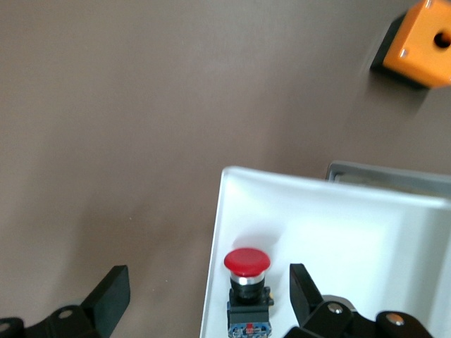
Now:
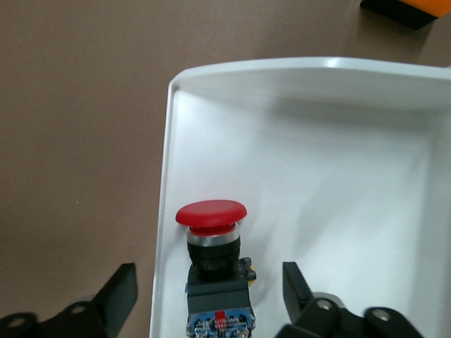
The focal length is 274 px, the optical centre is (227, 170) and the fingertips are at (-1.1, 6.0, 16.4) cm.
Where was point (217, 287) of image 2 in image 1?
[248, 308]
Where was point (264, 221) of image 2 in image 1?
[280, 264]
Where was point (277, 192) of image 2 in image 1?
[290, 245]
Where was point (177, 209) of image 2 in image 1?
[225, 255]
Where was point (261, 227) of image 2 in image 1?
[278, 268]
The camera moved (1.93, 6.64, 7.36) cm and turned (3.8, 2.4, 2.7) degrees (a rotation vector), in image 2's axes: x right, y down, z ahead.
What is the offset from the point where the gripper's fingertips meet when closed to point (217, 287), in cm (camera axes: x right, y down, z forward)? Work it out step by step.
Same point in image 1: (248, 308)
Lens distortion: small
With the camera's turn undone = (248, 308) rotated by (-3.8, -2.4, -2.7) degrees = (244, 330)
Parallax in y = 330 - 287 = 43 px
Pixels from centre = 330 - 170 = 160 px
Depth = (focal length · move down - pixels from centre · move ahead) / parallax = (274 · 6.64 - 160 · 7.36) / 43 = (1819.36 - 1177.6) / 43 = 641.76 / 43 = 14.9 cm
Right of the camera = (x - centre x) · depth / focal length = (217 - 227) · 14.9 / 274 = -0.5 cm
Down from the camera = (y - centre y) · depth / focal length = (287 - 170) · 14.9 / 274 = 6.4 cm
From the fingertips = (right, down, depth) - fingertips = (-0.5, 6.4, 14.9) - (-1.1, 6.0, 16.4) = (0.6, 0.4, -1.5) cm
Is that point where the fingertips would close? yes
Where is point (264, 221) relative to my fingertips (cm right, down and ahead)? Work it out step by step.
Same point in image 1: (280, 264)
Lens distortion: small
With the camera's turn undone = (280, 264) rotated by (-3.8, -2.4, -2.7) degrees = (274, 282)
Parallax in y = 282 - 221 = 61 px
Pixels from centre = 282 - 170 = 112 px
Depth = (focal length · move down - pixels from centre · move ahead) / parallax = (274 · 6.64 - 112 · 7.36) / 61 = (1819.36 - 824.32) / 61 = 995.04 / 61 = 16.3 cm
Right of the camera = (x - centre x) · depth / focal length = (264 - 227) · 16.3 / 274 = 2.2 cm
Down from the camera = (y - centre y) · depth / focal length = (221 - 170) · 16.3 / 274 = 3.0 cm
From the fingertips = (right, down, depth) - fingertips = (2.2, 3.0, 16.3) - (-1.1, 6.0, 16.4) = (3.3, -3.0, -0.1) cm
Is that point where the fingertips would close? no
